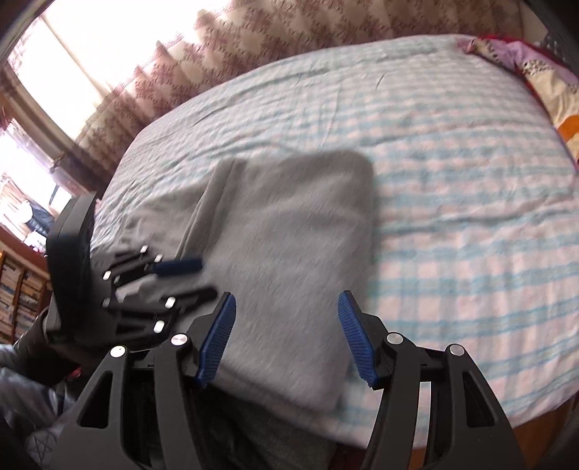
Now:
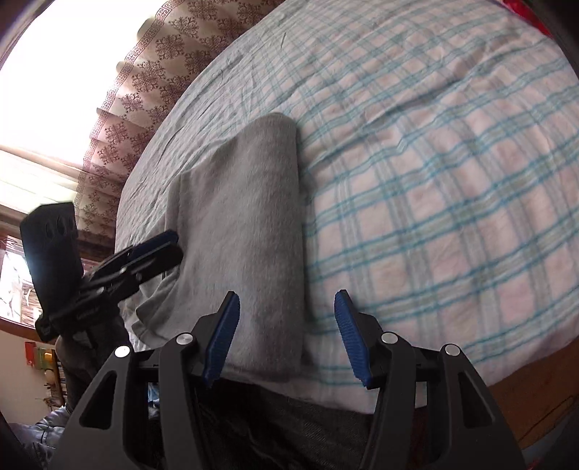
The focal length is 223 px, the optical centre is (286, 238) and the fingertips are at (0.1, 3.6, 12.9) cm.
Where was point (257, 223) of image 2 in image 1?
[334, 267]
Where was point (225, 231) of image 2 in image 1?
[284, 251]
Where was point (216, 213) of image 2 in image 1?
[270, 223]
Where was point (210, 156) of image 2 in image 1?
[272, 156]
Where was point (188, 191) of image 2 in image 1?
[238, 182]
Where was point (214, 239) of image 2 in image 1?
[264, 251]
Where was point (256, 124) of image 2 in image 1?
[344, 158]
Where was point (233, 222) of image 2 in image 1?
[298, 249]
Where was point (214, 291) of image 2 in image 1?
[255, 312]
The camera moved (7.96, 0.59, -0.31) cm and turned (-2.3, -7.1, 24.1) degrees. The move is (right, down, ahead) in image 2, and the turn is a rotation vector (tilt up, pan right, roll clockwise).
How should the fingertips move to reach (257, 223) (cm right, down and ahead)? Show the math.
Same point in image 1: (334, 267)
Lens distortion: small
Corrected for the turn = (334, 267) rotated by (2.3, 7.1, -24.1) degrees = (369, 230)
Parallax in x = 369 - 257 = 112 px
Pixels from centre = 369 - 286 = 83 px
Depth = (focal length · move right - pixels from centre · move ahead) / parallax = (223 · 7.96 - 83 · (-0.31)) / 112 = (1775.08 - (-25.73)) / 112 = 1800.81 / 112 = 16.1 cm
Right of the camera = (x - centre x) · depth / focal length = (257 - 286) · 16.1 / 223 = -2.1 cm
Down from the camera = (y - centre y) · depth / focal length = (223 - 238) · 16.1 / 223 = -1.1 cm
From the fingertips = (right, down, depth) - fingertips = (-2.1, -1.1, 16.1) - (0.1, 3.6, 12.9) = (-2.2, -4.7, 3.2) cm
Between the fingers? no
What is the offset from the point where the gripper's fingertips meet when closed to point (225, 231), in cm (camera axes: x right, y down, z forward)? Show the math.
Same point in image 1: (284, 251)
Lens distortion: small
Corrected for the turn = (284, 251) rotated by (2.3, 7.1, -24.1) degrees = (315, 236)
Parallax in x = 315 - 225 = 90 px
Pixels from centre = 315 - 286 = 29 px
Depth = (focal length · move right - pixels from centre · move ahead) / parallax = (223 · 7.96 - 29 · (-0.31)) / 90 = (1775.08 - (-8.99)) / 90 = 1784.07 / 90 = 19.8 cm
Right of the camera ≈ -5.6 cm
Down from the camera ≈ -0.7 cm
From the fingertips = (right, down, depth) - fingertips = (-5.6, -0.7, 19.8) - (0.1, 3.6, 12.9) = (-5.7, -4.3, 6.9) cm
Between the fingers? no
